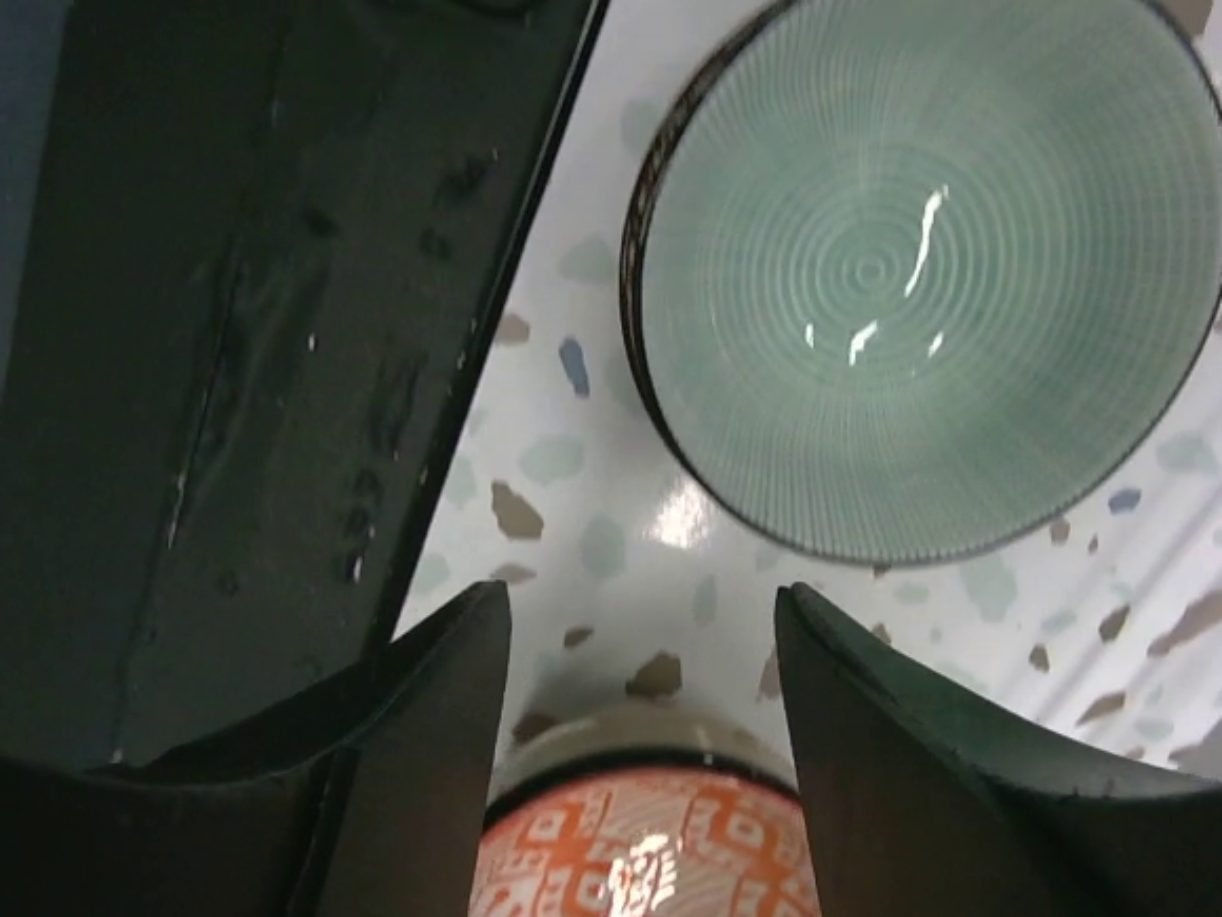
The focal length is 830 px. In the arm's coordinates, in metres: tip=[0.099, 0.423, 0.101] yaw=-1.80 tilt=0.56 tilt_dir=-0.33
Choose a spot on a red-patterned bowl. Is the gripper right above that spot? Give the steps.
Red-patterned bowl: pixel (641, 890)
Spot straight below the gripper: (620, 464)
Offset right in the image ≈ 0.004 m
Offset up in the image ≈ -0.121 m
Image right, in the arm's axes = (cos(yaw), sin(yaw)) = (cos(-1.80), sin(-1.80)) = (-0.227, -0.974)
Image up, in the arm's axes = (-sin(yaw), cos(yaw)) = (0.974, -0.227)
Move = offset right * image right + offset up * image up = 0.004 * (-0.227, -0.974) + (-0.121) * (0.974, -0.227) = (-0.119, 0.024) m
Target = tip + move = (0.099, 0.423) + (-0.119, 0.024) = (-0.020, 0.447) m
Distance to move = sqrt((-0.119)^2 + 0.024^2) = 0.121 m
Lined up (within 0.02 m)? 0.121 >= 0.02, so no
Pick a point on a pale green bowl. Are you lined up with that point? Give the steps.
Pale green bowl: pixel (923, 260)
Spot straight below the gripper: (620, 464)
Offset right in the image ≈ 0.067 m
Offset up in the image ≈ 0.058 m
Image right, in the arm's axes = (cos(yaw), sin(yaw)) = (cos(-1.80), sin(-1.80)) = (-0.227, -0.974)
Image up, in the arm's axes = (-sin(yaw), cos(yaw)) = (0.974, -0.227)
Move = offset right * image right + offset up * image up = 0.067 * (-0.227, -0.974) + 0.058 * (0.974, -0.227) = (0.041, -0.078) m
Target = tip + move = (0.099, 0.423) + (0.041, -0.078) = (0.140, 0.345) m
Distance to move = sqrt(0.041^2 + (-0.078)^2) = 0.088 m
Lined up (within 0.02 m)? 0.088 >= 0.02, so no
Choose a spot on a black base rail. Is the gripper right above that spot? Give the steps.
Black base rail: pixel (230, 342)
Spot straight below the gripper: (620, 464)
Offset right in the image ≈ -0.103 m
Offset up in the image ≈ 0.036 m
Image right, in the arm's axes = (cos(yaw), sin(yaw)) = (cos(-1.80), sin(-1.80)) = (-0.227, -0.974)
Image up, in the arm's axes = (-sin(yaw), cos(yaw)) = (0.974, -0.227)
Move = offset right * image right + offset up * image up = -0.103 * (-0.227, -0.974) + 0.036 * (0.974, -0.227) = (0.058, 0.092) m
Target = tip + move = (0.099, 0.423) + (0.058, 0.092) = (0.157, 0.515) m
Distance to move = sqrt(0.058^2 + 0.092^2) = 0.109 m
Lined up (within 0.02 m)? 0.109 >= 0.02, so no
